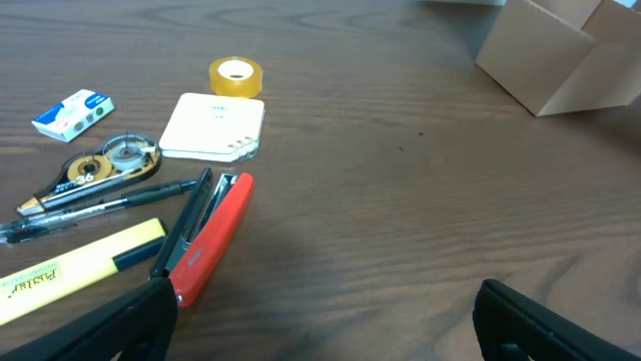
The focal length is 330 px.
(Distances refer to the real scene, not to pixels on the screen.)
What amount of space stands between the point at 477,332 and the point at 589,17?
1.985ft

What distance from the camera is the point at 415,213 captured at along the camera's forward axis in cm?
28.2

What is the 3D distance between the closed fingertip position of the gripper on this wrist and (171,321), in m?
0.045

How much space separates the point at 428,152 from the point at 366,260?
0.487 feet

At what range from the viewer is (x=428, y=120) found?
1.226ft

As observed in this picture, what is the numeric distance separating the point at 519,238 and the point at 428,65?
0.279 m

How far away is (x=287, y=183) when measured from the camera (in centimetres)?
28.1

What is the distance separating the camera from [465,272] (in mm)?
251

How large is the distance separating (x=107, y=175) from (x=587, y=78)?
0.510 metres

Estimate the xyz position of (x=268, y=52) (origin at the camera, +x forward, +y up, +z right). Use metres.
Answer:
(0.414, 0.163, -0.068)

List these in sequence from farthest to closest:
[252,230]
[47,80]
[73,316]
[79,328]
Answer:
[47,80], [252,230], [73,316], [79,328]

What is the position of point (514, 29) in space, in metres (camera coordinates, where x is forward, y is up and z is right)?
(0.415, 0.195, 0.247)

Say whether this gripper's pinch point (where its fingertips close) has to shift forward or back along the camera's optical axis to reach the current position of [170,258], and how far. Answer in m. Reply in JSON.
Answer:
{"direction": "forward", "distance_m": 0.106}

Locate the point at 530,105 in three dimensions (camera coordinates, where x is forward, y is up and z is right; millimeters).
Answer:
(419, 97, 270)

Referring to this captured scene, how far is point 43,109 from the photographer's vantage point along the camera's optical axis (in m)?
0.289

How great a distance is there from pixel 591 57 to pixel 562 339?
1.355ft

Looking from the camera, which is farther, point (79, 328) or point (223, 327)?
point (223, 327)

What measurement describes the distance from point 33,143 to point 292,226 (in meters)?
0.225

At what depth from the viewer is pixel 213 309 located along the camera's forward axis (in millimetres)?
205

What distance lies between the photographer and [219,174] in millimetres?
274

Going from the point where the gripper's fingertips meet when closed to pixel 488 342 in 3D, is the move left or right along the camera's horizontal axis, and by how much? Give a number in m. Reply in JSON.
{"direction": "right", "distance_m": 0.046}

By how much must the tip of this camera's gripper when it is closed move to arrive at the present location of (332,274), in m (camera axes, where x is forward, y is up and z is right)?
(0.138, -0.033, 0.008)

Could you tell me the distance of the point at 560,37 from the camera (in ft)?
1.190

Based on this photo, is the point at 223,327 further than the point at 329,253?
No

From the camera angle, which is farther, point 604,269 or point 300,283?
point 604,269

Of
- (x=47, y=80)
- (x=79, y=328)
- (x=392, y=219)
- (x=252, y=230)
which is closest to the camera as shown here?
(x=79, y=328)

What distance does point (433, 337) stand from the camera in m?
0.216
